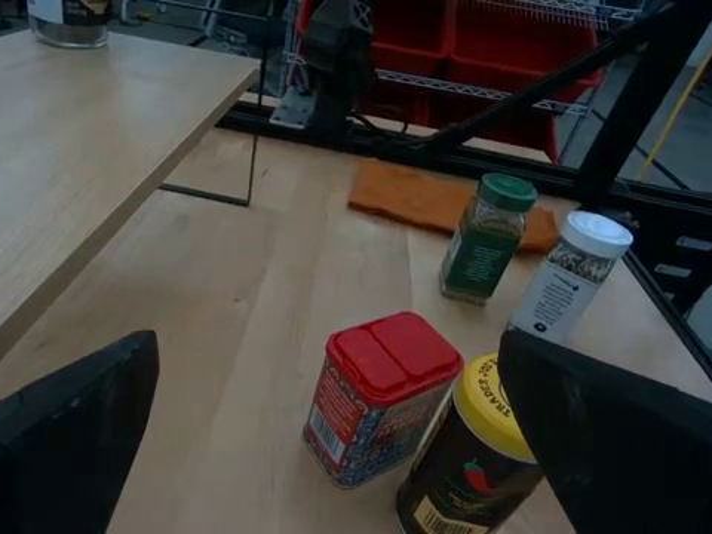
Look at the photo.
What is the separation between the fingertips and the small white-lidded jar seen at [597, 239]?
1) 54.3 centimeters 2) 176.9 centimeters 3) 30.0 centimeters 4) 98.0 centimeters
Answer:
3)
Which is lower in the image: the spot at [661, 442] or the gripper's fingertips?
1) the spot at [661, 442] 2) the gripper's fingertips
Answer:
1)
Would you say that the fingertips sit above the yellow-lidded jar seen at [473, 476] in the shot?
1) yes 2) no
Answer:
1)
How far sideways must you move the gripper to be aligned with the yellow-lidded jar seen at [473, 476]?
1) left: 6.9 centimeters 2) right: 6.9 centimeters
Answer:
2)
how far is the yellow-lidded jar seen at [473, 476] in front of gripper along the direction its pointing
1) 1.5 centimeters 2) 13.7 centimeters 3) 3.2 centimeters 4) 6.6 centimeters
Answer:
4)
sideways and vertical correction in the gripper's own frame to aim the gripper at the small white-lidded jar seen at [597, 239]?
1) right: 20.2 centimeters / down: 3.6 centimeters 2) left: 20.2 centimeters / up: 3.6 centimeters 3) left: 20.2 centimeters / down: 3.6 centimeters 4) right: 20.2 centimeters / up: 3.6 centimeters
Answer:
1)
